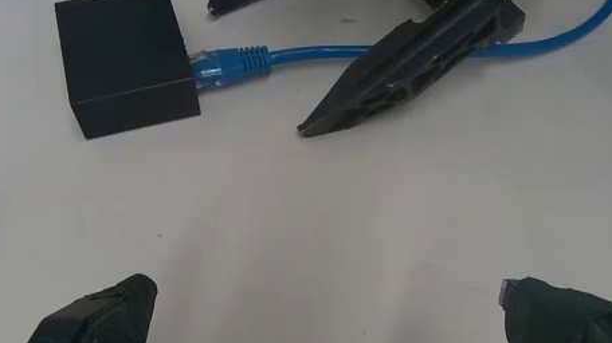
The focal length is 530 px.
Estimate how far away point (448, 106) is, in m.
0.200
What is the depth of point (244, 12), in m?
0.224
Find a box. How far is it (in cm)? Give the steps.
Location: (124, 59)
Edge pixels: (65, 72), (186, 48)
Size in pixels = sqrt((186 - 65)^2 + (72 - 48)^2) = 123 px
Physical size: about 4.4 cm
Distance from the camera = focal length * physical size / size in pixels = 530 * 4.4 / 123 = 19.0 cm
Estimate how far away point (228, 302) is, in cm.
16.5
